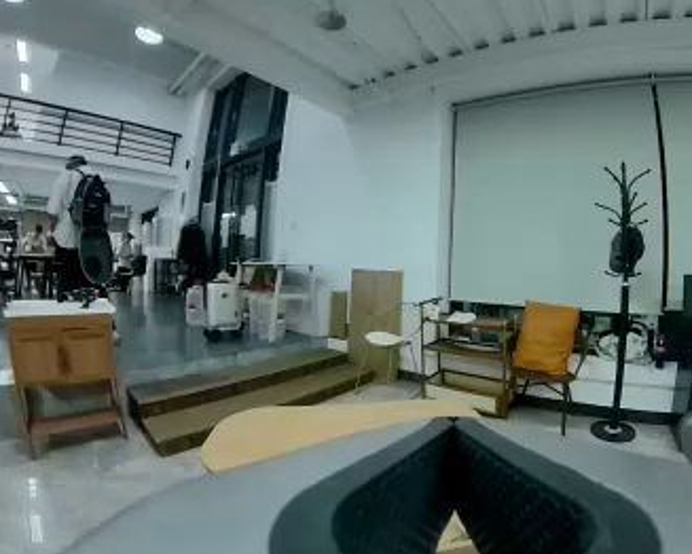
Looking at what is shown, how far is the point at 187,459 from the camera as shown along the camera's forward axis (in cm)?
166.8

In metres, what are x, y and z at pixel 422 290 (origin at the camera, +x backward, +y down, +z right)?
(-2.713, 0.123, 0.644)

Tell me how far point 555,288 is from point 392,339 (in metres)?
1.35

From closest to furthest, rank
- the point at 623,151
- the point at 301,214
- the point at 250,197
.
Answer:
the point at 623,151 → the point at 301,214 → the point at 250,197

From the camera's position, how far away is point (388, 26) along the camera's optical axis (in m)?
2.13

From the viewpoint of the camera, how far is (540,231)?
2.15 meters

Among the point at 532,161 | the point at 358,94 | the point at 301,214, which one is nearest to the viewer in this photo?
the point at 532,161

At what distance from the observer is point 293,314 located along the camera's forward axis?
12.049 feet

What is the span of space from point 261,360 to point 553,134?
3.12 metres

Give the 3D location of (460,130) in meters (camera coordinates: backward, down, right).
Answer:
(-2.660, -1.381, 0.993)

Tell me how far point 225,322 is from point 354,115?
8.178 feet

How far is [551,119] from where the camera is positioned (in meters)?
2.06

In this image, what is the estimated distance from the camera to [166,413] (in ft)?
6.56

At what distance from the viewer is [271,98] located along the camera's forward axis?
4047 mm

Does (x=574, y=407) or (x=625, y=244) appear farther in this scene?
(x=574, y=407)

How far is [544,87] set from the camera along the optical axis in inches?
81.88

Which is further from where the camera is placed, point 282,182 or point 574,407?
point 282,182

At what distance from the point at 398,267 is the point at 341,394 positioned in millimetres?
1201

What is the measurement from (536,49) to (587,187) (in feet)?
3.88

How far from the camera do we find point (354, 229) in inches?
129.13

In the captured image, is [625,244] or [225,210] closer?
[625,244]

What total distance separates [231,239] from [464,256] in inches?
136.41

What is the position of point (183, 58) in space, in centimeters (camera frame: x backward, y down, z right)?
(-389.5, -285.5, -238.8)
